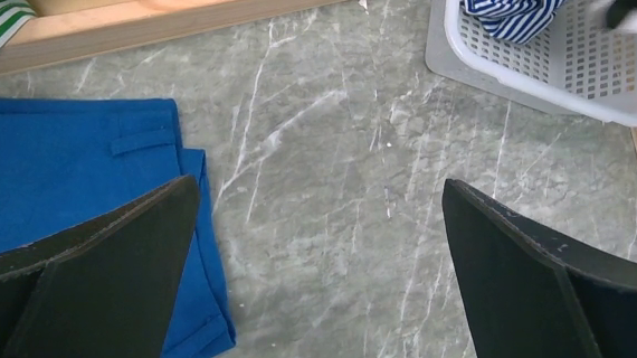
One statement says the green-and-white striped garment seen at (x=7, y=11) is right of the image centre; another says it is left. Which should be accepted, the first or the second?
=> the second
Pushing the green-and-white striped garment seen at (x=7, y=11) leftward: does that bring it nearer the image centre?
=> no
